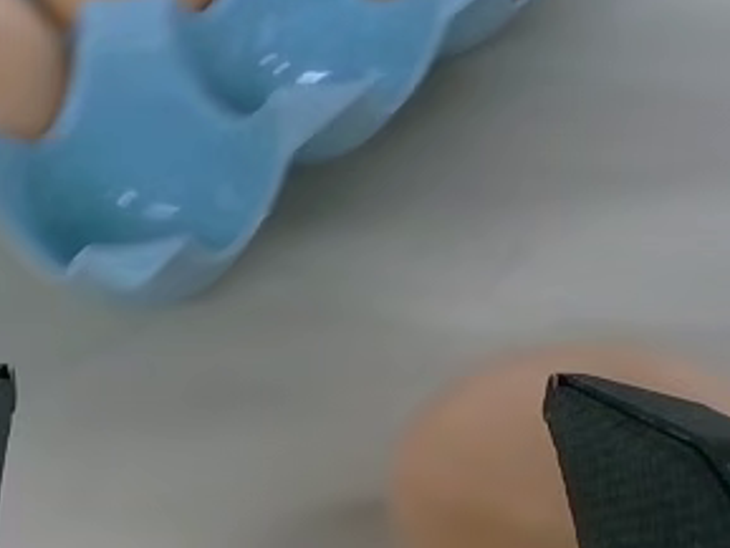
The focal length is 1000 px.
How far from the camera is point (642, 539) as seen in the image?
87 millimetres

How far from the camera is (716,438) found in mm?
81

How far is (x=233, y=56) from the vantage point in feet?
0.67

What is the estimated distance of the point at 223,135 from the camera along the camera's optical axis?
0.606ft

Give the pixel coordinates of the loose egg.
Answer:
[519, 501]

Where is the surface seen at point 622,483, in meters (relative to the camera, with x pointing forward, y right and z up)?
(0.092, 0.022, -0.019)

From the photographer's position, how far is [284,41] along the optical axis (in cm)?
20.8

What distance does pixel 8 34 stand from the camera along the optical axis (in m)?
0.18

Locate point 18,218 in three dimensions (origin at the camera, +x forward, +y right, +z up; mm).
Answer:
(170, -61, 10)

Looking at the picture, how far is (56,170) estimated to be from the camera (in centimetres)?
18.3

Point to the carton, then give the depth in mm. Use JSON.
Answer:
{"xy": [162, 160], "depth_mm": 188}

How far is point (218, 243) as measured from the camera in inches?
6.93
